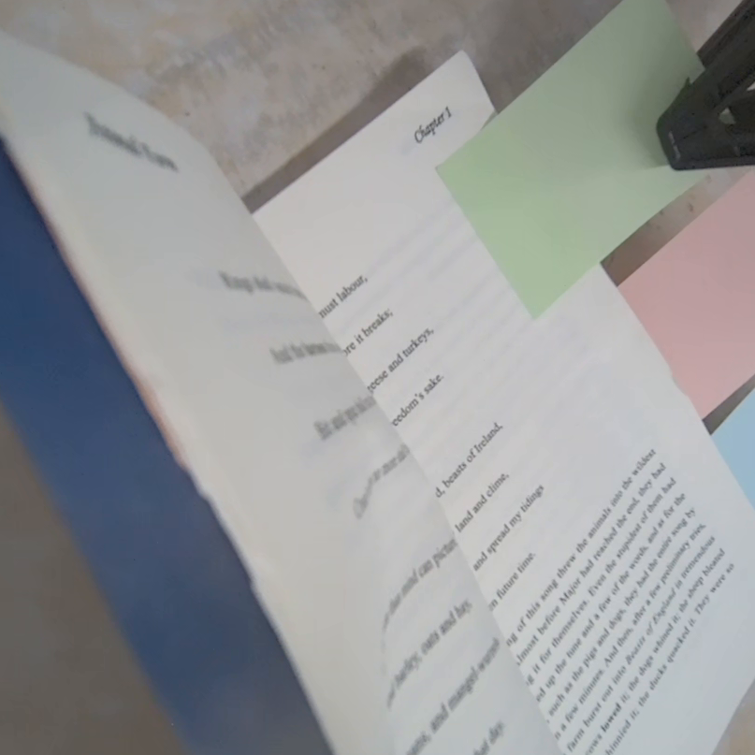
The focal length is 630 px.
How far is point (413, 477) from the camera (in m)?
0.162
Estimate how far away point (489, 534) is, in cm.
17.2
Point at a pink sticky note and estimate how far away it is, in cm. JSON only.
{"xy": [727, 297], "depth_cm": 21.8}
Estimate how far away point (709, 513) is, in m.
0.211
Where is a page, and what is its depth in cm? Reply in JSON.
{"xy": [639, 586], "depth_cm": 19.5}
